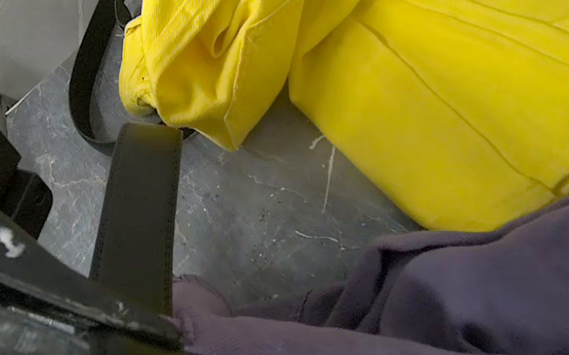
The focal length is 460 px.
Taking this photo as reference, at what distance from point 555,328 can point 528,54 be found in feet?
0.60

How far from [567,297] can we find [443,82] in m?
0.17

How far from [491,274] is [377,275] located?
0.181ft

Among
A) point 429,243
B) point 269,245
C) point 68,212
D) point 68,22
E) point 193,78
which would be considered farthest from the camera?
point 68,22

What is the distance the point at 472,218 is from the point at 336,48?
16.5 centimetres

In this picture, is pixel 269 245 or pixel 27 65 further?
pixel 27 65

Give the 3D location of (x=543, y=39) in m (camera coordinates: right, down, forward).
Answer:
(0.160, -0.082, 0.348)

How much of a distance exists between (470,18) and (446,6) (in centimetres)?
2.2

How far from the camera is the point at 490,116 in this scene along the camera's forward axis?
1.101 ft

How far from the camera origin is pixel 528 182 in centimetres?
30.9

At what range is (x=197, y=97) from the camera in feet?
1.05

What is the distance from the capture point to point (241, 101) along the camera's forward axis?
0.34m

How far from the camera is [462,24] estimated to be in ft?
1.23

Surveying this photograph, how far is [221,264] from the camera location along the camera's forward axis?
35.5 centimetres

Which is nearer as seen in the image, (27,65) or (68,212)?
(68,212)

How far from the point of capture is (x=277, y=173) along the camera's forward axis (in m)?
0.38

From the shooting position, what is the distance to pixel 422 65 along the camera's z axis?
1.210 ft

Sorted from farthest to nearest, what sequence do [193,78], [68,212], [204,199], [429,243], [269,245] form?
[68,212] > [204,199] > [269,245] > [193,78] > [429,243]

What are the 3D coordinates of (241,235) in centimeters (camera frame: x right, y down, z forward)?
(-3.8, 4.4, 36.2)

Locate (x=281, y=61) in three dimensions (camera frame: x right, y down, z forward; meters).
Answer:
(-0.007, -0.081, 0.358)

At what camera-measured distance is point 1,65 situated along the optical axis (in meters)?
0.61

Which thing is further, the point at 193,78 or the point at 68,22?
the point at 68,22

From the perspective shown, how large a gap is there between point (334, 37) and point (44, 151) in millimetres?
346
